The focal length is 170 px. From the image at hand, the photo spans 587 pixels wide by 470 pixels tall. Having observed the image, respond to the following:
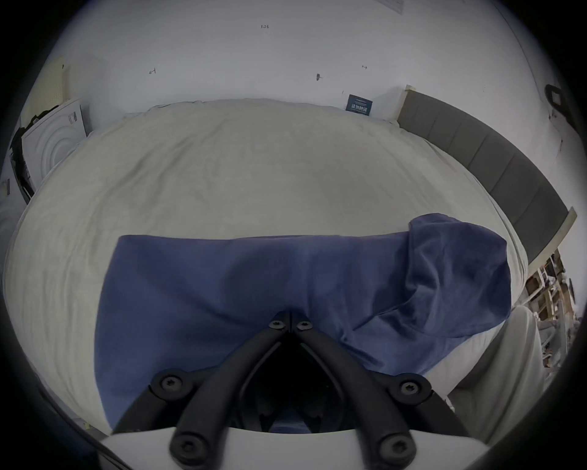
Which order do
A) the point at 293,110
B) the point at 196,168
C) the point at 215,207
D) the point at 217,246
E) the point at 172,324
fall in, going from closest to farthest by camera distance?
1. the point at 172,324
2. the point at 217,246
3. the point at 215,207
4. the point at 196,168
5. the point at 293,110

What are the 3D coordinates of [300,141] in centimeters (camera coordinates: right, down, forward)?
(1.3, -19.2, 31.9)

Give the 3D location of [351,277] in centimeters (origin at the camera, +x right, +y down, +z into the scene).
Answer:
(4.8, 3.5, 13.7)

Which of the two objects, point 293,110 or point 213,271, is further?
point 293,110

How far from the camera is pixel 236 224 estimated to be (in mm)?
168

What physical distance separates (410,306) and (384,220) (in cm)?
12.4

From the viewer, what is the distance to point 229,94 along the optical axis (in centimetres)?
72.5

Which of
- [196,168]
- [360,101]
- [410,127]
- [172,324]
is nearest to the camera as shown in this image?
[172,324]

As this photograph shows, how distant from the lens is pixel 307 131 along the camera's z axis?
37.1 cm

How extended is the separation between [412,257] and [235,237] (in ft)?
0.563

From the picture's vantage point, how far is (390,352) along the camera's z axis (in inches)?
4.08

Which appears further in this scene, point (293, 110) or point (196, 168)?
point (293, 110)

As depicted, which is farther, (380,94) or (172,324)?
(380,94)

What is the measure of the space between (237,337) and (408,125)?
48.91 inches

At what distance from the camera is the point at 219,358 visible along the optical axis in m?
0.091

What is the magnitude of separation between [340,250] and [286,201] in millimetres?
90

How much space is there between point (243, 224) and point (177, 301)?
0.095 metres

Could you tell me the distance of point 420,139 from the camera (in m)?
0.647

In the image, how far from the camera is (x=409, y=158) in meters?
0.405

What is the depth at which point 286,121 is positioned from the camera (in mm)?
405

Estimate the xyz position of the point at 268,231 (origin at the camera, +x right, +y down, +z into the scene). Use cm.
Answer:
(-2.5, -0.5, 16.9)

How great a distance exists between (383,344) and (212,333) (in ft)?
0.423

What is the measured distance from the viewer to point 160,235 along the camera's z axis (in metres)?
0.142
